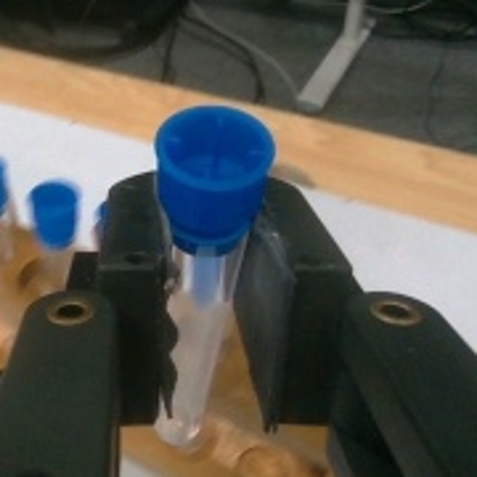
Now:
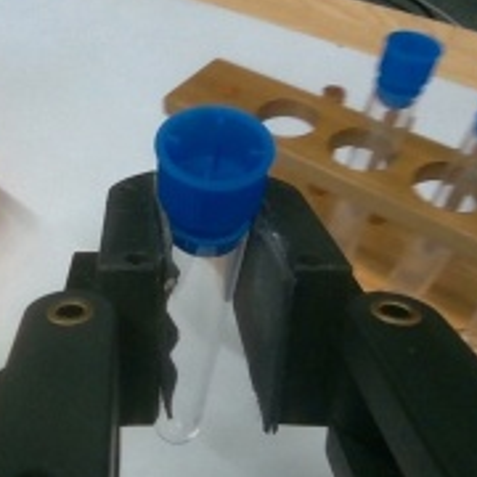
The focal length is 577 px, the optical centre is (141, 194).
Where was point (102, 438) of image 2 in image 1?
on the gripper
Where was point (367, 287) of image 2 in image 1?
hidden
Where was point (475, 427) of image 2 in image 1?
on the gripper
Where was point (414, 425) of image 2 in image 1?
on the gripper
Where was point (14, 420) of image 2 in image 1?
on the gripper
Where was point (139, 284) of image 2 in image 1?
on the gripper
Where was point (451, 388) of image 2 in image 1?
on the gripper
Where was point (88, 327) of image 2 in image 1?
on the gripper
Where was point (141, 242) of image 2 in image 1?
on the gripper
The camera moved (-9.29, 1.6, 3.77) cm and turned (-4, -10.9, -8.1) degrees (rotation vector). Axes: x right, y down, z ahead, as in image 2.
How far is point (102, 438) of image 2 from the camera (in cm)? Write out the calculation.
Match in image 1: it moves with the camera, so can't triangulate
Estimated depth ≈ 5.2 cm
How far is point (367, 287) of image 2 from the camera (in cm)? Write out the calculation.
Match in image 1: hidden, so can't triangulate
Estimated depth ≈ 23.8 cm
